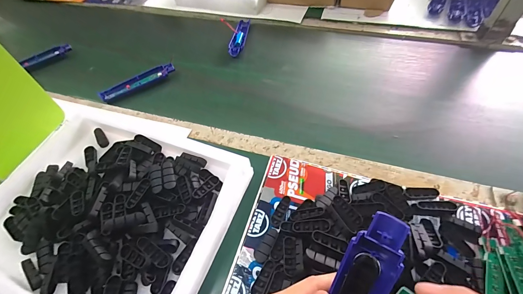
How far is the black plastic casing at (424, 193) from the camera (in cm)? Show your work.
Opposite edges: (404, 193), (439, 193)
True size ≈ 5.2 cm
Apparent size = 439 - 404 = 35 px
Focal length ≈ 260 px
Depth = focal length × true size / apparent size = 260 × 5.2 / 35 = 38.6 cm
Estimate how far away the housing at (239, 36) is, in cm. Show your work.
Opposite edges: (247, 20), (231, 57)
True size ≈ 10.9 cm
Apparent size = √((247 - 231)² + (57 - 20)²) = 40 px
Depth = focal length × true size / apparent size = 260 × 10.9 / 40 = 70.8 cm
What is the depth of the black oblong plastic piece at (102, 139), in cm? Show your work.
Opposite edges: (96, 128), (105, 147)
True size ≈ 3.9 cm
Apparent size = √((105 - 96)² + (147 - 128)²) = 21 px
Depth = focal length × true size / apparent size = 260 × 3.9 / 21 = 48.3 cm
